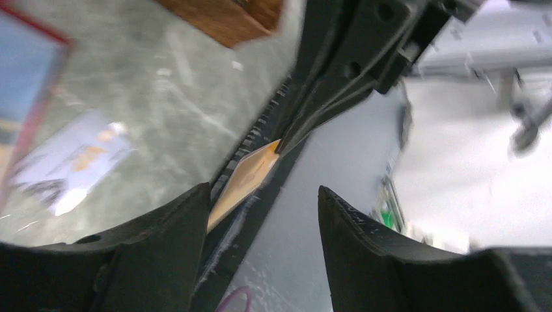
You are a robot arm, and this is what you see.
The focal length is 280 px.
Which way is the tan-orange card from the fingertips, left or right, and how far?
Left by 0.8 centimeters.
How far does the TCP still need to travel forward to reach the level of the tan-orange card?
2.4 centimeters.
